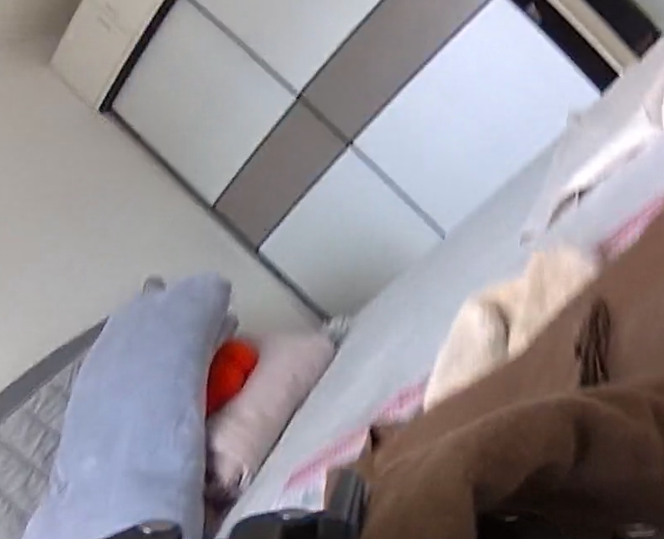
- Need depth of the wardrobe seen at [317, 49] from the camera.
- The wardrobe seen at [317, 49] sits about 96.1 in away.
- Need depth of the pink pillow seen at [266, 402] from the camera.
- The pink pillow seen at [266, 402] sits about 61.0 in away.
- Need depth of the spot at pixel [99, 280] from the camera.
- The spot at pixel [99, 280] sits about 92.1 in away.
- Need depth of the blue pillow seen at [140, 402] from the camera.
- The blue pillow seen at [140, 402] sits about 55.3 in away.
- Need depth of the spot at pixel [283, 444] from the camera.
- The spot at pixel [283, 444] sits about 55.7 in away.
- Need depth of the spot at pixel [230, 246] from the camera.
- The spot at pixel [230, 246] sits about 113.1 in away.
